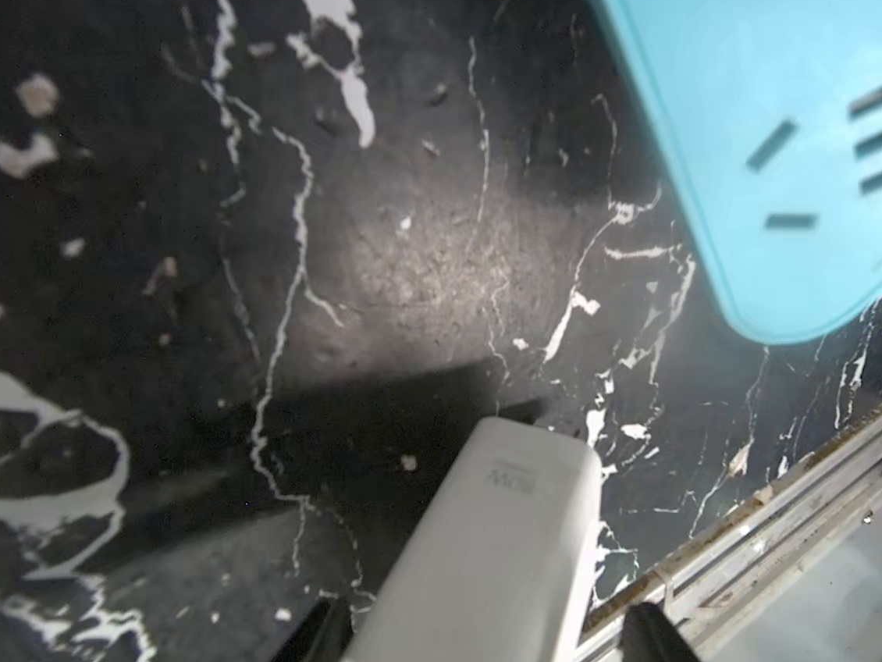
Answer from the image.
If the plug at x=489, y=606 were turned to face toward the socket at x=854, y=80, which way would it face in the image, left or right? Answer in JSON.
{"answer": "right"}
If the socket at x=854, y=80 were pushed farther away from the gripper in the camera view, which side of the gripper would it end up on, left or right? Answer in JSON.
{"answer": "right"}
